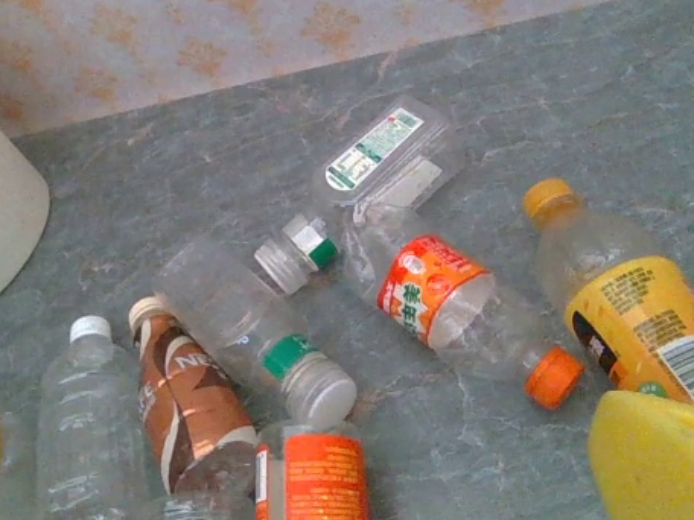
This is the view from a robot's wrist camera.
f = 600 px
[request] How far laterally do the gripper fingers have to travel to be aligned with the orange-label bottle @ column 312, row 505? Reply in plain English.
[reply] Probably 0.9cm to the right.
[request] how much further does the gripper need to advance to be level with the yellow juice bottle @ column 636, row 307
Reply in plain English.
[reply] 16.2cm along the approach axis.
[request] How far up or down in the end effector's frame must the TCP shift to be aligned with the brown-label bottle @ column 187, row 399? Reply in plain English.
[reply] The gripper should go 18.6cm down.
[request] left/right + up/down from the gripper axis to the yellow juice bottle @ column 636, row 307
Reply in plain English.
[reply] Move 16.4cm to the right and 9.9cm down.
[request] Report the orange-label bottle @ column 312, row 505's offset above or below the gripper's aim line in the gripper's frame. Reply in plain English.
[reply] The gripper should go 18.6cm down.
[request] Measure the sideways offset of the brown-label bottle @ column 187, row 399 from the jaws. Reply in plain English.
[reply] Should be 6.1cm to the left.
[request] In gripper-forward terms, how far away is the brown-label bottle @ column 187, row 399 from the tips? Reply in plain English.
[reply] Close to 19.1cm.
